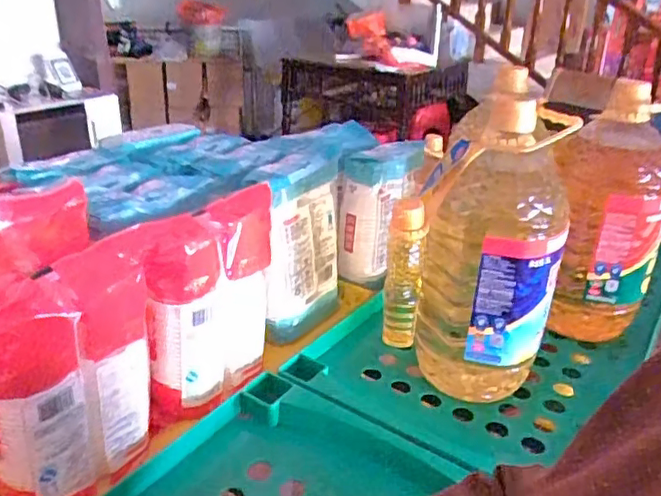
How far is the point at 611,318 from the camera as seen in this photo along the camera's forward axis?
2.682ft

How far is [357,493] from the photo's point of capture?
1.906 ft

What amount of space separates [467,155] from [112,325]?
15.32 inches

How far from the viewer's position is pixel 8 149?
2.390 m

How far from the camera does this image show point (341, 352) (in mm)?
763

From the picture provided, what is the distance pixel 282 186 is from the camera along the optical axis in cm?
72.5

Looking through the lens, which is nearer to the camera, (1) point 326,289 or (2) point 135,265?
(2) point 135,265

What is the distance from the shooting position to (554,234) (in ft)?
2.009

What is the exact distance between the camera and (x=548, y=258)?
0.621 meters

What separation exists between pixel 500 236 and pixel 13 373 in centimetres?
45.5

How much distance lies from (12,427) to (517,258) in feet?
1.604

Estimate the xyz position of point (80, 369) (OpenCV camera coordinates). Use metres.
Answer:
(-0.215, 0.104, 0.513)

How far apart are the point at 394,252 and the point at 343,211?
0.261 meters

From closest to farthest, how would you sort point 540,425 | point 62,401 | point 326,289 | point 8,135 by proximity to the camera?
point 62,401 < point 540,425 < point 326,289 < point 8,135

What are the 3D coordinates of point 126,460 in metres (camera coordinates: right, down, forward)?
(-0.210, 0.219, 0.614)

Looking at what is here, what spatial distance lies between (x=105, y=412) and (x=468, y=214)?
1.303 feet

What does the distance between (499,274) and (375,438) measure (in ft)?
0.699

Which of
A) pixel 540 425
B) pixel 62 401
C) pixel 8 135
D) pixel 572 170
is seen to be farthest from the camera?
pixel 8 135

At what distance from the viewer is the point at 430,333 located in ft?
2.197

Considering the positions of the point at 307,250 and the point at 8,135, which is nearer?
the point at 307,250

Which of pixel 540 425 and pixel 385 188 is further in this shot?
pixel 385 188

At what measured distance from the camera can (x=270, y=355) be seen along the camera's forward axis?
0.767 meters

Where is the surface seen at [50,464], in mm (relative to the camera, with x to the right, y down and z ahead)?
(-247, 191, 525)
